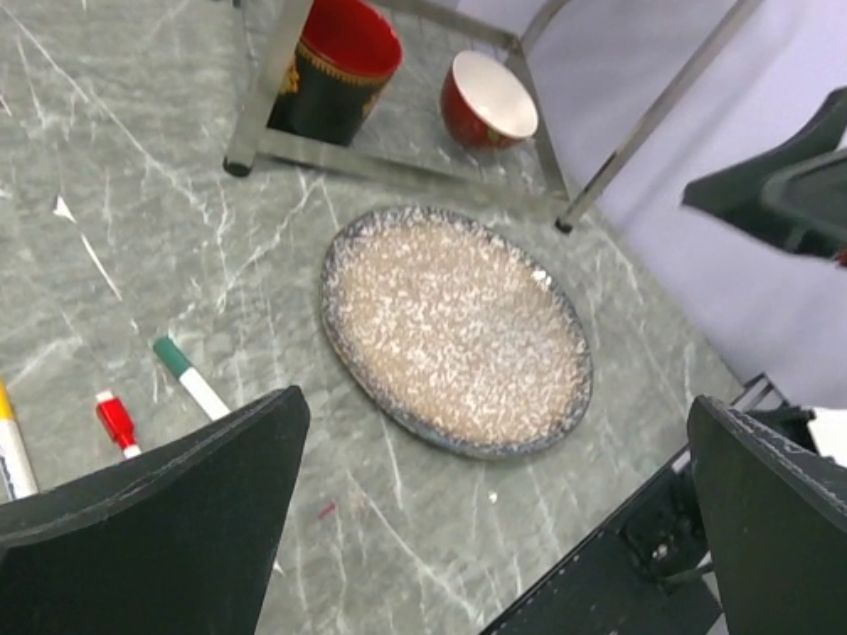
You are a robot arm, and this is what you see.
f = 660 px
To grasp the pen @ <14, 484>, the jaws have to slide left.
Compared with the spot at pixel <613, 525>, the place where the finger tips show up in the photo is higher.
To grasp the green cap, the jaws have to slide left.
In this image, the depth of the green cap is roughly 453 mm.
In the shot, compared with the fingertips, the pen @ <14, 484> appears lower.
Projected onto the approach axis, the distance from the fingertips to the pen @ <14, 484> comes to 78 mm.
